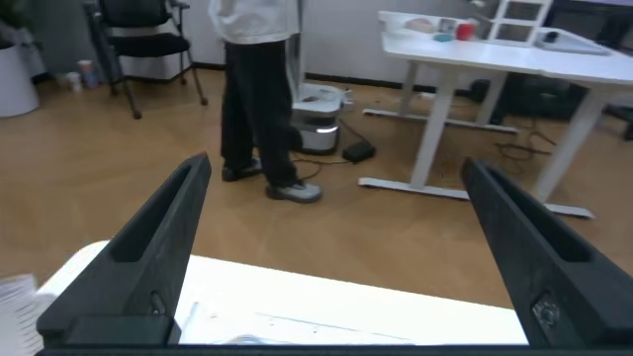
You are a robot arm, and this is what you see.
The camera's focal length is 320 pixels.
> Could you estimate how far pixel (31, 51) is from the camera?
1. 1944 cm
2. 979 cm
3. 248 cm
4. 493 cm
3
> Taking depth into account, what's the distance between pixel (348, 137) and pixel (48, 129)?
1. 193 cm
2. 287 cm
1
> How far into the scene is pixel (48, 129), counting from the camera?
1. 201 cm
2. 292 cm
1
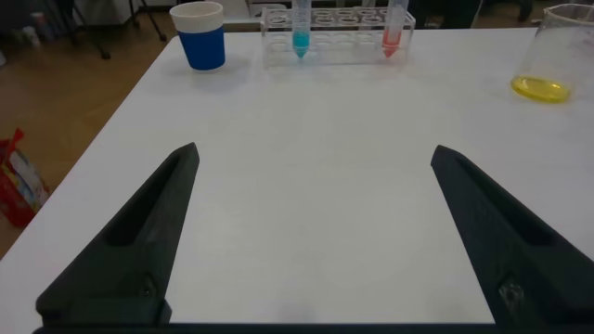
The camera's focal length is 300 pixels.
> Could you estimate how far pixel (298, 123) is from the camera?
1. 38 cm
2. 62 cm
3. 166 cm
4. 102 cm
1
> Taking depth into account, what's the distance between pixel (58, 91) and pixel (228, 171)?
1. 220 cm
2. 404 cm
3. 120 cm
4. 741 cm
1
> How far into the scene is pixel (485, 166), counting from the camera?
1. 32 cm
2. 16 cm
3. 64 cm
1
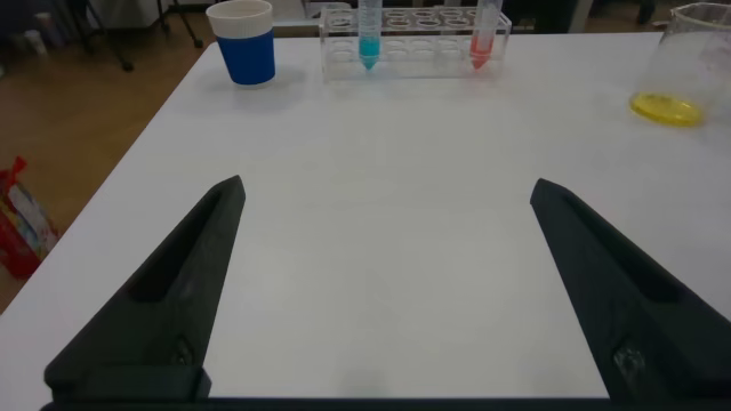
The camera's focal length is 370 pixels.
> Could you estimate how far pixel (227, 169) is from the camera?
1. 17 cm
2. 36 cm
2
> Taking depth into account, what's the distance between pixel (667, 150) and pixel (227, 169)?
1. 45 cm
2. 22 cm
1
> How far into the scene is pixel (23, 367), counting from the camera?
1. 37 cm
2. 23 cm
2
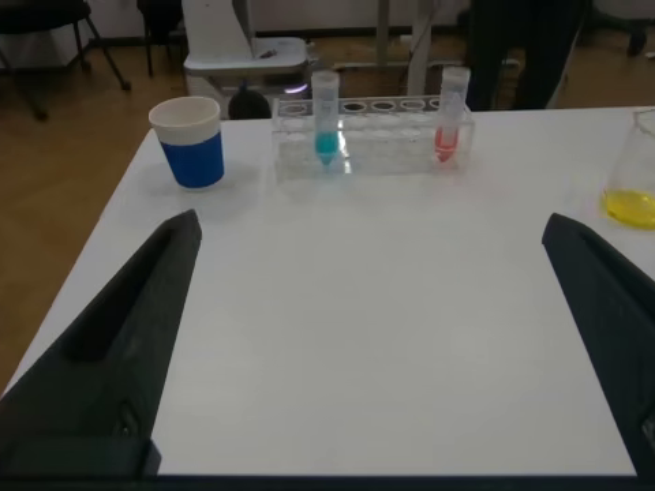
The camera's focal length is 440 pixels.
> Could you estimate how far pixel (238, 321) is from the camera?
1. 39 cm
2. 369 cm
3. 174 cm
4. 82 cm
1
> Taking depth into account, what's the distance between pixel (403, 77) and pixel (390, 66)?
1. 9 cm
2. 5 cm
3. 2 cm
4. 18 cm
4
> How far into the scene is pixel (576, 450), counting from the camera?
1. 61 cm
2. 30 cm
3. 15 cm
2
